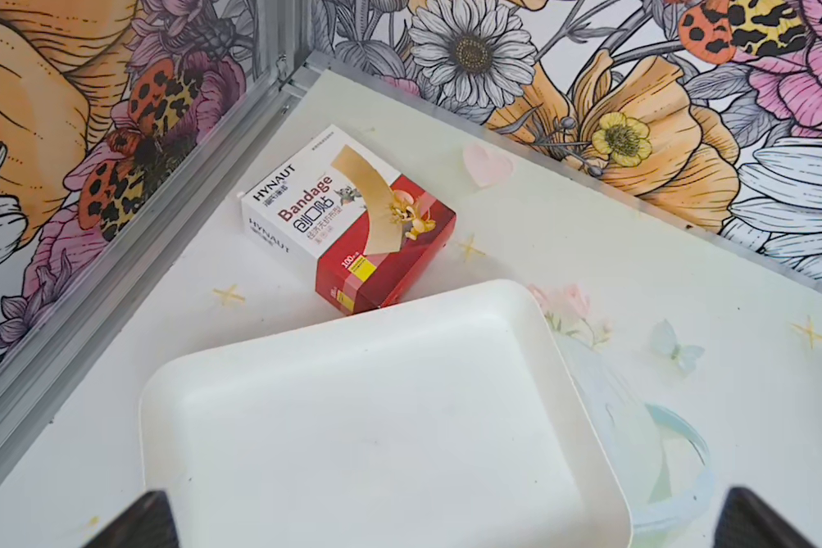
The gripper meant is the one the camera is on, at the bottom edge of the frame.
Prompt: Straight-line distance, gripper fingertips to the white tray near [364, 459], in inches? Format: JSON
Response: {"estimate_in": 11.6}

